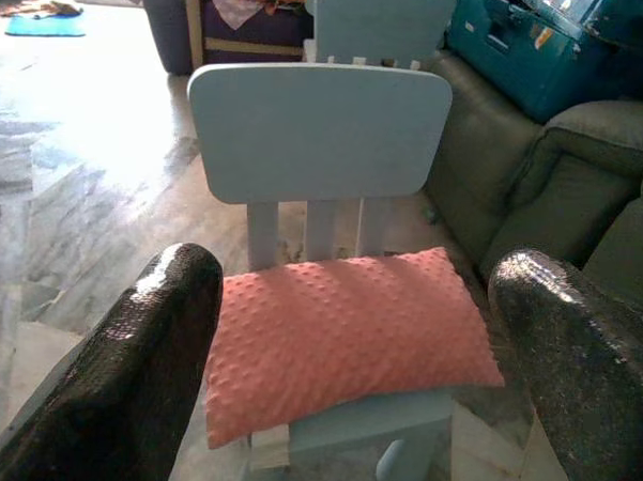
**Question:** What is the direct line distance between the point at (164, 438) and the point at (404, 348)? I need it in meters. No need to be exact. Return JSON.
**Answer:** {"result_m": 0.55}

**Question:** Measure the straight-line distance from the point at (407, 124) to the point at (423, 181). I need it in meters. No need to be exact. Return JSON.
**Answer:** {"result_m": 0.10}

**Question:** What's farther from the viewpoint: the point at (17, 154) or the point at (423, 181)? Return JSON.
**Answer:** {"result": "point at (17, 154)"}

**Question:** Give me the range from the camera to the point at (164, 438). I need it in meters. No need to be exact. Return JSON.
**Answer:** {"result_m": 0.07}

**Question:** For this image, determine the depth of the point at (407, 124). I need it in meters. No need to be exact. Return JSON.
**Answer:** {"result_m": 0.64}

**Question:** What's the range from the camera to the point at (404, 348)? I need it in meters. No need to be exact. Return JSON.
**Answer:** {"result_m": 0.59}

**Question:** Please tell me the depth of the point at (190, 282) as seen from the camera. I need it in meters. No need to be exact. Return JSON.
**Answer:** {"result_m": 0.08}

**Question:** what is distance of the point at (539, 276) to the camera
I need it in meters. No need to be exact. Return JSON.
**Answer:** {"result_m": 0.09}

